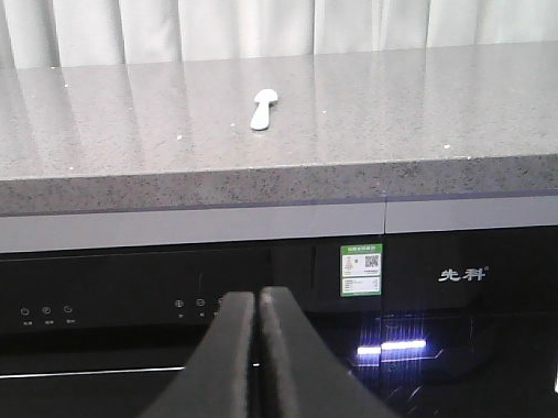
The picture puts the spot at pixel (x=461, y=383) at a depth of 0.683 m.
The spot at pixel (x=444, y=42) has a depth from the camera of 1.115 m.
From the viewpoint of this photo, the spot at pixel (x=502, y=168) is 0.546 m away.
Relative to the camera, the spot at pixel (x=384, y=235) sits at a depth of 0.592 m.
